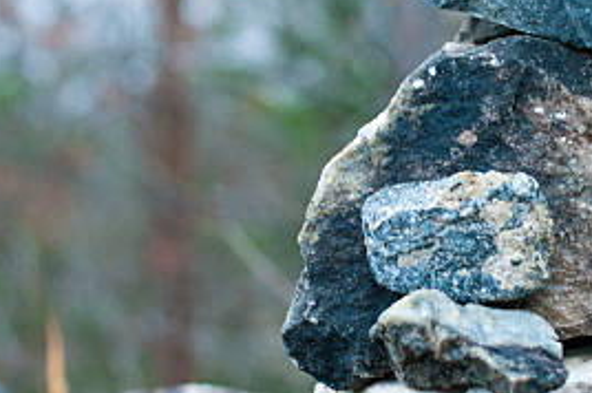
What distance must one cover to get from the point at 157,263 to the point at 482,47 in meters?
10.6

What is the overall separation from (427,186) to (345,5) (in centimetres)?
1019

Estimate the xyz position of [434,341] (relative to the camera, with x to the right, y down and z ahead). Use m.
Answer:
(0.35, 0.37, 2.92)

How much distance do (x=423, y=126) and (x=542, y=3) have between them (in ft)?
1.63

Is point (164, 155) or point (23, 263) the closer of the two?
point (164, 155)

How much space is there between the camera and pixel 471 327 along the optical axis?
294 cm

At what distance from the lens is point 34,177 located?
17.9 metres

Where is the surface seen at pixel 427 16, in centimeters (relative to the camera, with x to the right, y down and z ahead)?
(112, -155, 976)

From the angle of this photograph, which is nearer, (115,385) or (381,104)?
(381,104)

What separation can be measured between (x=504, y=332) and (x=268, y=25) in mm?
10547

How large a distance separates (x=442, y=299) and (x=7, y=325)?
17.0m

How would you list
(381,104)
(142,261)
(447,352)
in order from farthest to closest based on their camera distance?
1. (142,261)
2. (381,104)
3. (447,352)

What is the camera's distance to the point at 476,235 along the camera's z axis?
309 centimetres

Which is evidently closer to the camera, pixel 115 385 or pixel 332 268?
pixel 332 268

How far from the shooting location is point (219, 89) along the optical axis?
12.7 metres

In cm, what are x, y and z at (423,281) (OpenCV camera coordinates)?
(35, 23, 315)

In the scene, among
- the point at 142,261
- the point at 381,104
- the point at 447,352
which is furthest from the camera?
the point at 142,261

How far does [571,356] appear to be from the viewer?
333 cm

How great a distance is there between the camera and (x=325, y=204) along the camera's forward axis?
11.2 feet

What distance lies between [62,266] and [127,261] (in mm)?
1472

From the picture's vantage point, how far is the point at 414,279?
3.17 m

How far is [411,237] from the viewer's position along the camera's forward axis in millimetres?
3143

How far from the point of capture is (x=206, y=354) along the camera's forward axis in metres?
16.7
